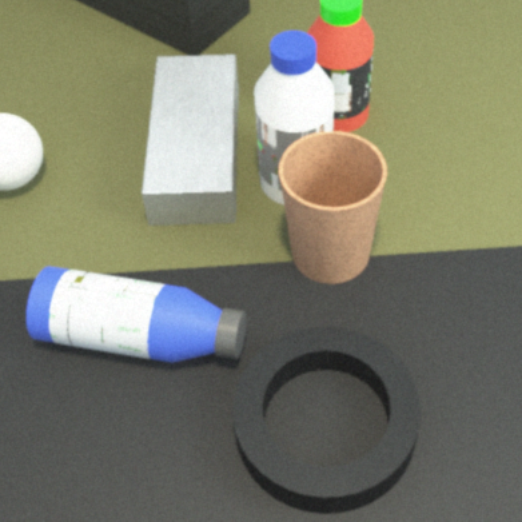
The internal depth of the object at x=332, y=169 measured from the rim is 8.0 centimeters.
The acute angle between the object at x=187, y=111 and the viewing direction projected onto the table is 3°.
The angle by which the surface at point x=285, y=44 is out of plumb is 90°.
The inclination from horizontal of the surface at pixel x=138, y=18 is 90°.
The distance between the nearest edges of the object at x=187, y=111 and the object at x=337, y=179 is 4.4 centimeters.
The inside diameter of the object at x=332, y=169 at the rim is 6.4 centimeters.
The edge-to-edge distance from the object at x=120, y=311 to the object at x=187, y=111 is 6.9 centimeters.
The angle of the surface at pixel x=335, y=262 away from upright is 5°.
